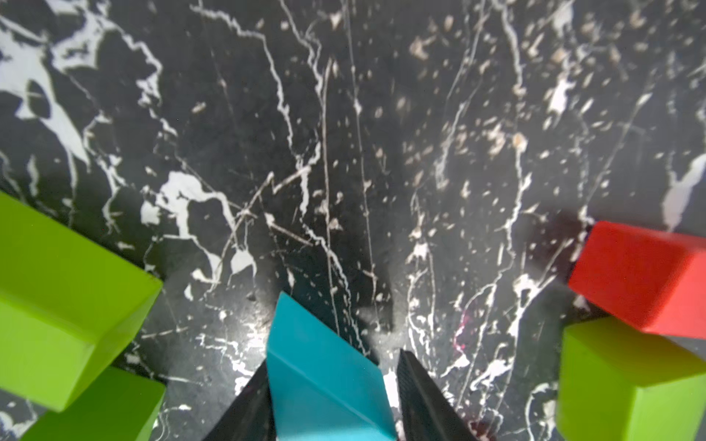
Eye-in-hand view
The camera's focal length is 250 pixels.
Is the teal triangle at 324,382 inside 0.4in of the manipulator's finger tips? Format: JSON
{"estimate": false}

